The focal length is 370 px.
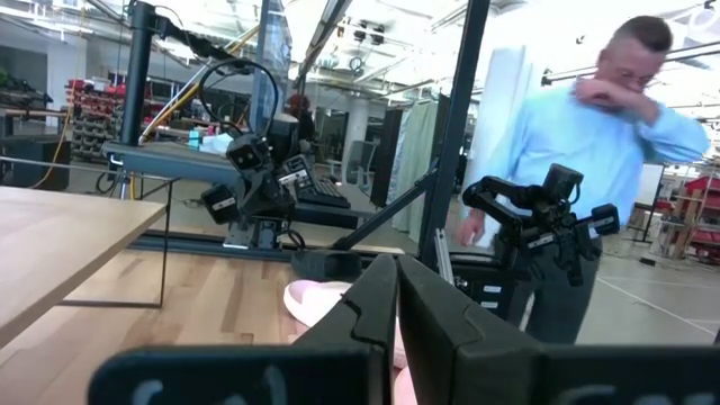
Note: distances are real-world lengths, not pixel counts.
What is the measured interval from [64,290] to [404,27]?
4704 millimetres

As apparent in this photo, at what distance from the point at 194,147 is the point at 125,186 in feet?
0.793

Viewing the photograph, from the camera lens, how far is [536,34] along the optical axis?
357.0cm

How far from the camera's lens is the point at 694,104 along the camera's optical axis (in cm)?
399.3

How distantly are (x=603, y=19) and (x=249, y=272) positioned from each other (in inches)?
174.48

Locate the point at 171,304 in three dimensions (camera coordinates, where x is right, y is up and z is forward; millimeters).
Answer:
(-246, -127, 464)

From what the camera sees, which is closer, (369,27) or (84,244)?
(84,244)

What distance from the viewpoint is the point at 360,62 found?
14.502 ft

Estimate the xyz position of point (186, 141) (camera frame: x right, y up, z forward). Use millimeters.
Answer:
(-583, 212, 1194)

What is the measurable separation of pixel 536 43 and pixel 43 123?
4.852 m

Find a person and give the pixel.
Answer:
(606,146)

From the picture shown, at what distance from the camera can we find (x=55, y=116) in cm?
352.3

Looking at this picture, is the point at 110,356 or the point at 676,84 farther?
the point at 676,84

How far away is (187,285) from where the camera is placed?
0.517m

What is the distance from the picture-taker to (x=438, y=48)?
171.73 inches

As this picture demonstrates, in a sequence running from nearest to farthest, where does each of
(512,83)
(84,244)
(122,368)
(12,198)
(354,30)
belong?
(122,368) < (84,244) < (12,198) < (512,83) < (354,30)

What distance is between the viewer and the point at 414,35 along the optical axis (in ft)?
14.289

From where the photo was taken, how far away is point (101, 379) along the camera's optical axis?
0.035m
